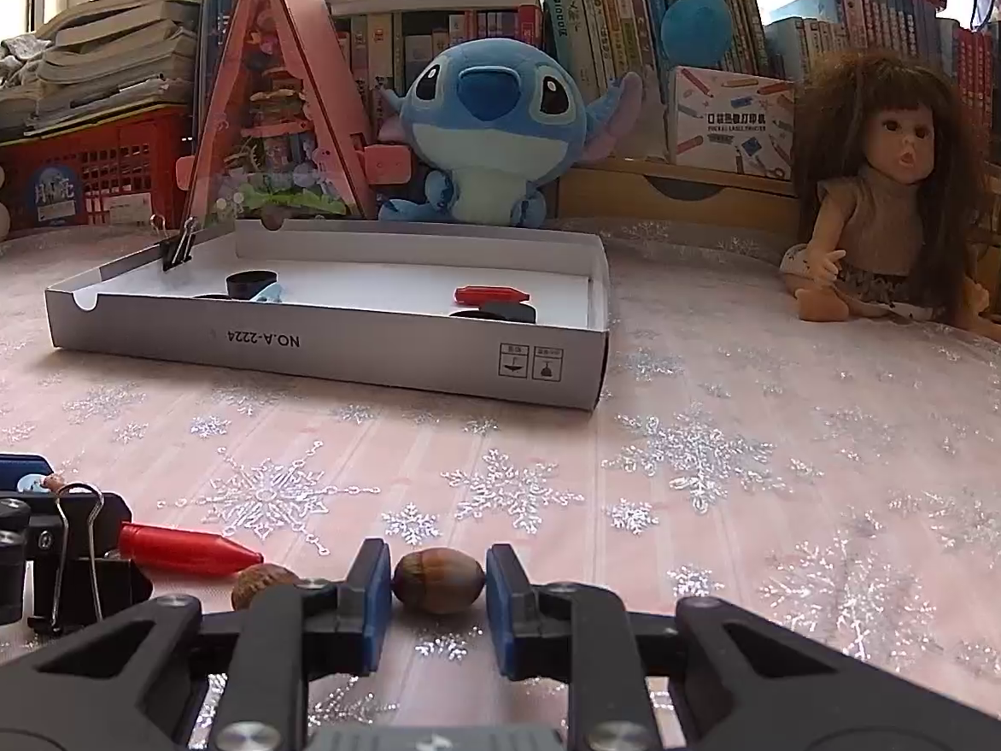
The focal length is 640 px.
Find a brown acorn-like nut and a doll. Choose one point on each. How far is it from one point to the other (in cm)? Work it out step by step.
Brown acorn-like nut: at (436, 582), depth ≈ 15.6 cm
Doll: at (887, 177), depth ≈ 39.0 cm
Offset in the image plane ≈ 42.3 cm
Depth offset = 39.0 - 15.6 = 23.4 cm
Distance = √(offset in the image plane² + depth offset²) = √(42.3² + 23.4²) = 48.3 cm
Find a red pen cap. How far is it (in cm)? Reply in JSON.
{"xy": [156, 547], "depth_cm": 16.3}
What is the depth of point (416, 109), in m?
0.47
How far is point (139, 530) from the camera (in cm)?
16.6
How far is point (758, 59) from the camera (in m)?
0.51
